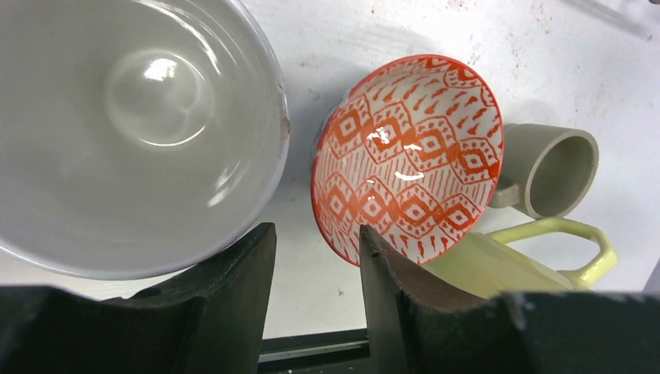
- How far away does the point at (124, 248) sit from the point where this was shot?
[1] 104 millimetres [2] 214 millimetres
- [1] 104 millimetres
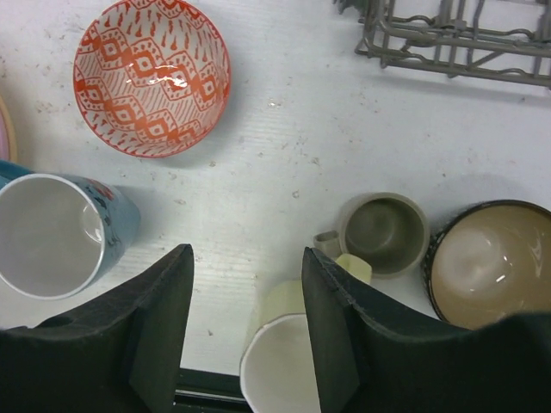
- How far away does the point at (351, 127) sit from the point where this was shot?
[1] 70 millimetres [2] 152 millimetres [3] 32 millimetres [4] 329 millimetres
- [4] 329 millimetres
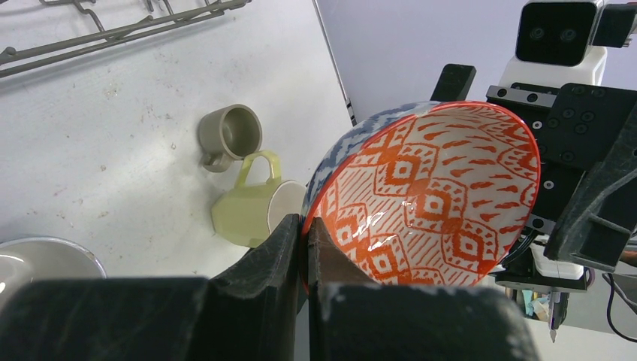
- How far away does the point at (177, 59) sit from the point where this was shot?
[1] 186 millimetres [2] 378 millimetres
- [2] 378 millimetres
